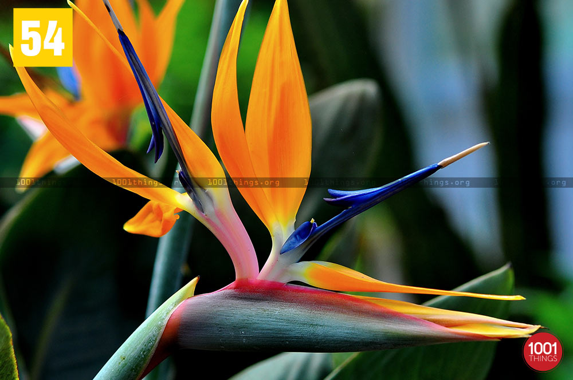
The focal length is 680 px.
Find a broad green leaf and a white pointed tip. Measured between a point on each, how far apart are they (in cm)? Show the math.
Broad green leaf: pixel (341, 141), depth ≈ 43.8 cm
White pointed tip: pixel (461, 154), depth ≈ 30.4 cm
Gap in the image plane ≈ 4.5 cm
Depth gap = 43.8 - 30.4 = 13.4 cm
Total distance = sqrt(gap in the image plane^2 + depth gap^2) = sqrt(4.5^2 + 13.4^2) = 14.1 cm
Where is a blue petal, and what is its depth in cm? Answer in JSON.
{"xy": [352, 207], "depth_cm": 30.4}
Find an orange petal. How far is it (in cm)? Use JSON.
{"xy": [364, 281], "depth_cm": 28.7}
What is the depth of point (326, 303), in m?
0.28
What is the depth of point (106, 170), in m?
0.29
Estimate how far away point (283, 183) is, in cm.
30.9
